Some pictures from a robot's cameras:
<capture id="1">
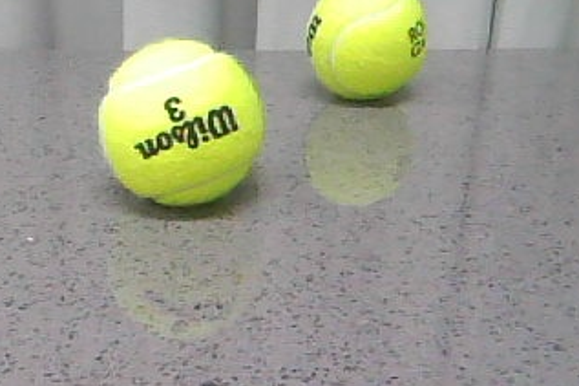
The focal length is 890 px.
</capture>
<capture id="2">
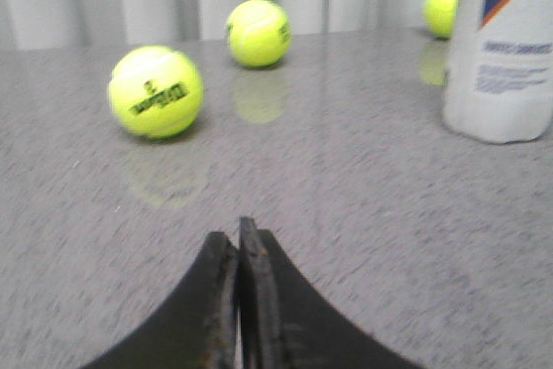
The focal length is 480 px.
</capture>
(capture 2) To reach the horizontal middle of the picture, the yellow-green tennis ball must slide right.
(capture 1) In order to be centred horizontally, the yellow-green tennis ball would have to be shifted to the right.
